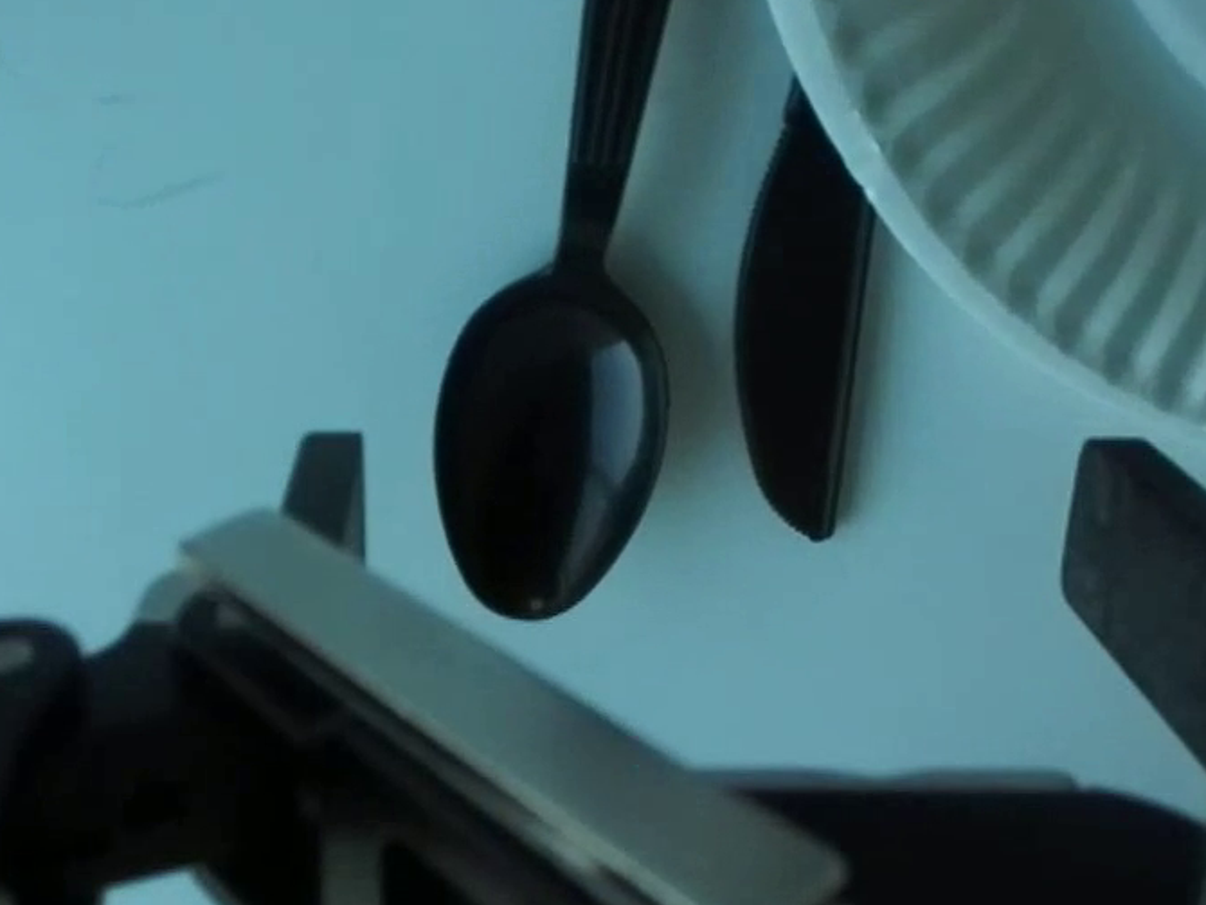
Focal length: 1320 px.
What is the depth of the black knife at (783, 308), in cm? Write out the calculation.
Physical span ≈ 2.0 cm
Opposite edges: (734, 303), (861, 317)
Span in pixels = √((861 − 734)² + (317 − 303)²) = 128 px
Distance from the camera = focal length × physical span ÷ span in pixels = 1320 × 2.0 ÷ 128 = 20.6 cm
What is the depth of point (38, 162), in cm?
20.7
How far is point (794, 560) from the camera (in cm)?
22.9
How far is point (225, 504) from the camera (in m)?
0.23
